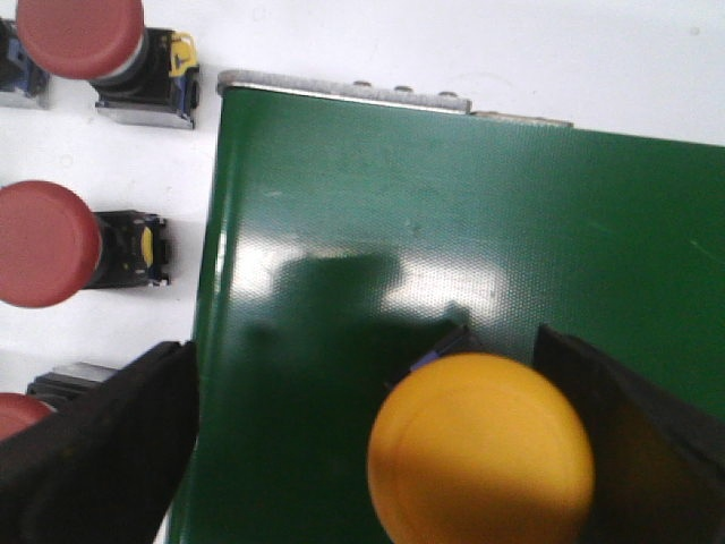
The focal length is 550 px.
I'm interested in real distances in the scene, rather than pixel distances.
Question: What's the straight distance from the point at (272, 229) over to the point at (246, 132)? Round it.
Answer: 0.03 metres

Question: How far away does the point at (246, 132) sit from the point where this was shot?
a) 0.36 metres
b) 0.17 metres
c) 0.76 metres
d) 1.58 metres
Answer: b

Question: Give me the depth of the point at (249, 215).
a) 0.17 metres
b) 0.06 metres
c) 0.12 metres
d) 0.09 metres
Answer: a

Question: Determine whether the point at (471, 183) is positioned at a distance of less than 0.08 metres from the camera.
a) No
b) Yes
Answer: a

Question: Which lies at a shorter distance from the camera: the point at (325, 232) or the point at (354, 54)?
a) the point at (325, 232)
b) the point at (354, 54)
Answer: a

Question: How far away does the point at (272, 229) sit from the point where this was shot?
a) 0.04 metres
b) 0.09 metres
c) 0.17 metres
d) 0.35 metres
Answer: c

